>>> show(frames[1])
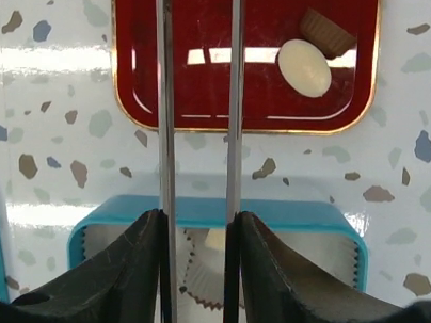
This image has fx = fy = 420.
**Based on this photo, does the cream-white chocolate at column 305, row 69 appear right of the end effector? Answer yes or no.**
Yes.

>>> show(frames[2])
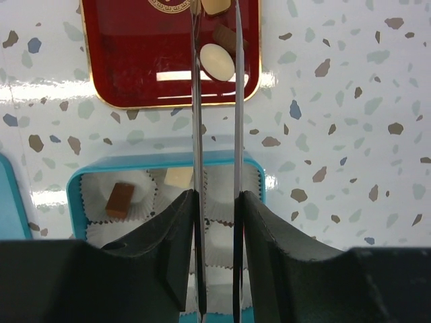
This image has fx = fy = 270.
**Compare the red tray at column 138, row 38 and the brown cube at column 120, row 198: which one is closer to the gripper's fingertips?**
The brown cube.

